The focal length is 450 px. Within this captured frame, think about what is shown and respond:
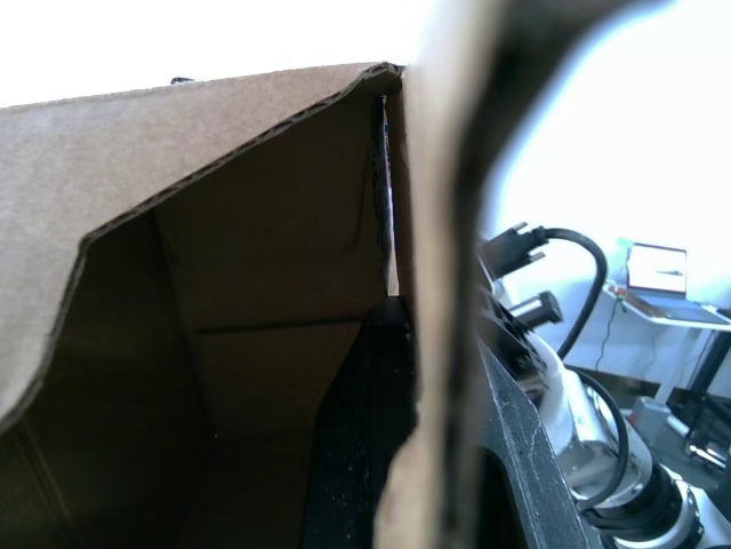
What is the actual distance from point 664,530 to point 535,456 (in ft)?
0.989

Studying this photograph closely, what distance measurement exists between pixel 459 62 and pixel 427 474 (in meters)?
0.077

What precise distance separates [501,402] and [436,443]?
0.014 m

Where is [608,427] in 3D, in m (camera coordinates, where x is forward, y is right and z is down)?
(0.280, 0.153, 0.098)

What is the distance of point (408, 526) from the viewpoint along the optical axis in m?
0.068

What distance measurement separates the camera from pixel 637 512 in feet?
0.944

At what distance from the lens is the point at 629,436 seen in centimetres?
28.6

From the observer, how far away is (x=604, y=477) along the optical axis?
0.283m

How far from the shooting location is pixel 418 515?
0.069 m

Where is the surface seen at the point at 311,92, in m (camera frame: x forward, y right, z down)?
(0.074, -0.009, -0.030)

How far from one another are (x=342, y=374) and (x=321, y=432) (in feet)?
0.039

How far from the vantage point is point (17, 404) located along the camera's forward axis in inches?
2.44

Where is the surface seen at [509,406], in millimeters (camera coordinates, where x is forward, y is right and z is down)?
(77, 25, 23)

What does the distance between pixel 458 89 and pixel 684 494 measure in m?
0.340

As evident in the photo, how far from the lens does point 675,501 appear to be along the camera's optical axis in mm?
287

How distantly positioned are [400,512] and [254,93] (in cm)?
6.7

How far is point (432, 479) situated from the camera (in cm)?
7.2

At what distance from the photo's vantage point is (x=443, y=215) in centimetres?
8.7
